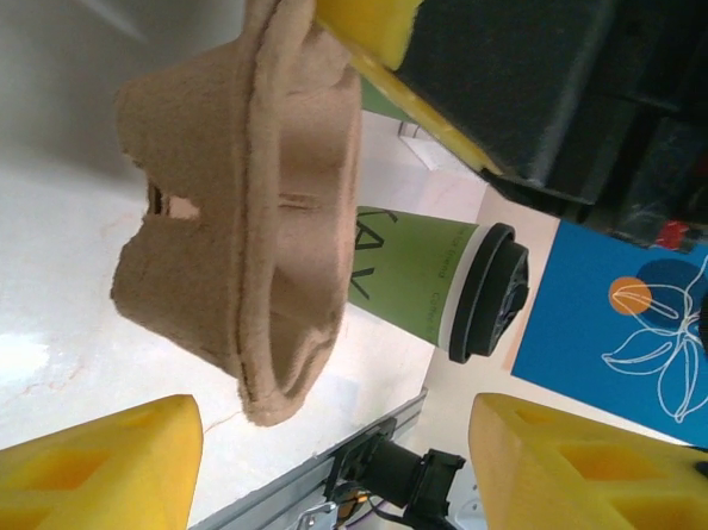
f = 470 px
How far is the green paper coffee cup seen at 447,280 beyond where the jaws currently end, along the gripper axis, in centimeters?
15.4 cm or so.
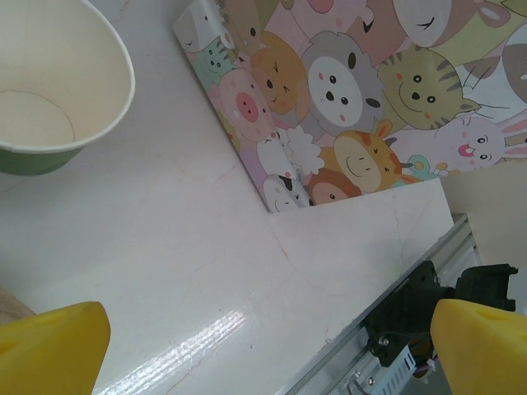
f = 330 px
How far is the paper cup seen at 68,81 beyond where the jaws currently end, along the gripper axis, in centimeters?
15.3 cm or so.
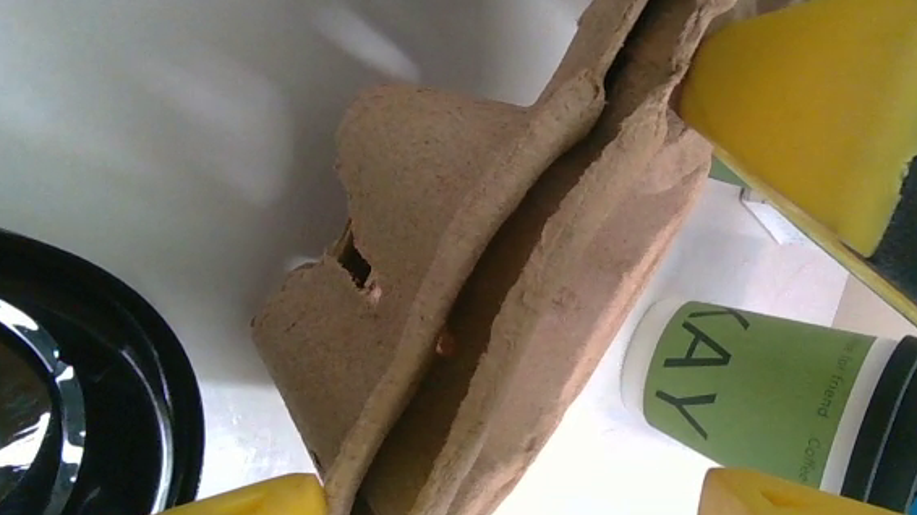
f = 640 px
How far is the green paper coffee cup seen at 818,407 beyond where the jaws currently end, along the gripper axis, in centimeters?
12.6 cm or so.
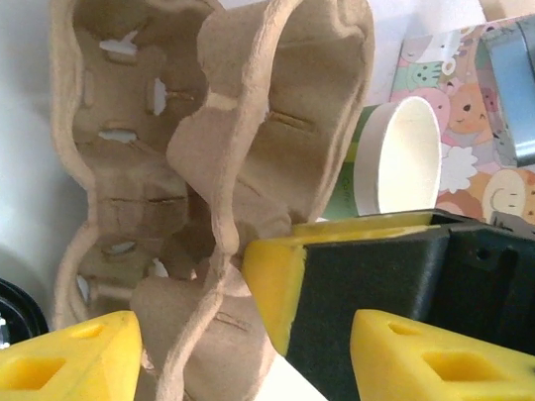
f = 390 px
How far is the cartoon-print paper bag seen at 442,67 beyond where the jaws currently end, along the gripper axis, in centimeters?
34.6 cm or so.
